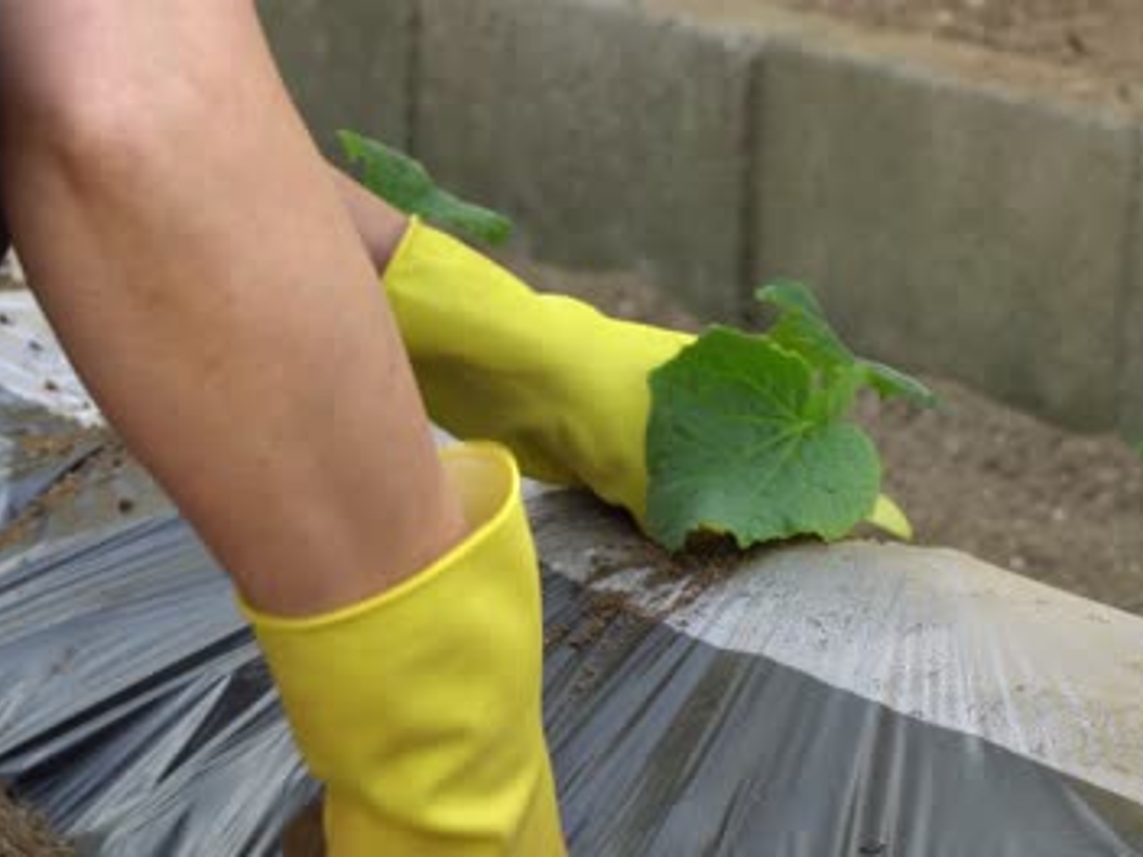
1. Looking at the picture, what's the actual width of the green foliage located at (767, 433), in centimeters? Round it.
12 centimeters
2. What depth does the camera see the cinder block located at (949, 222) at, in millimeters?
2597 millimeters
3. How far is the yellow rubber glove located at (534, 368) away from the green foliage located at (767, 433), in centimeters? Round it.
11 centimeters
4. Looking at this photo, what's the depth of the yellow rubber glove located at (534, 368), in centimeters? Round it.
188 centimeters
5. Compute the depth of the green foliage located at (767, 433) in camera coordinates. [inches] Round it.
74 inches
